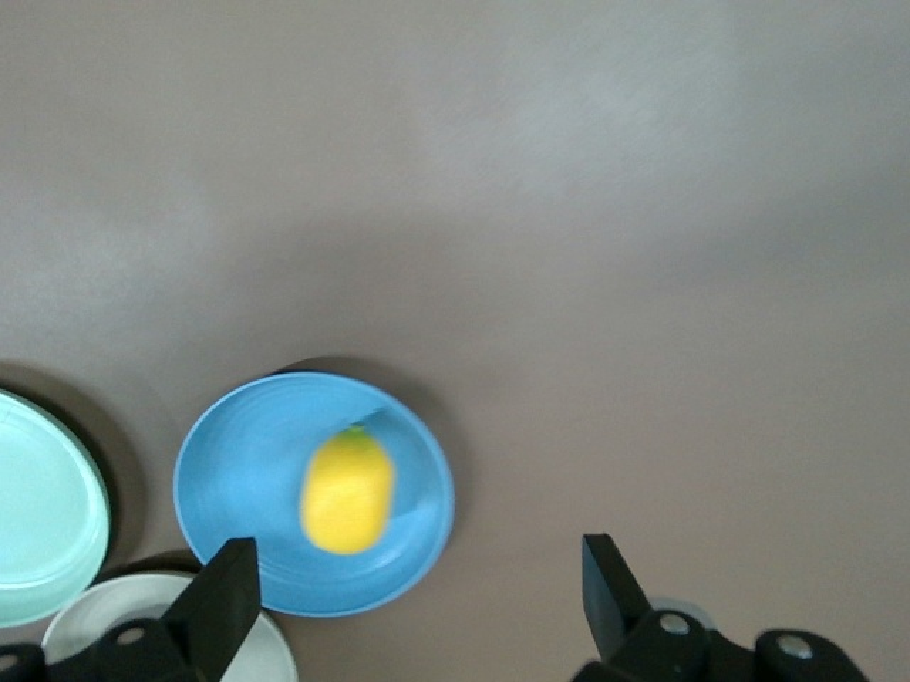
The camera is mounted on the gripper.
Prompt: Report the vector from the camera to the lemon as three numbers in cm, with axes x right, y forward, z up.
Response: [-7.2, 36.0, -9.2]

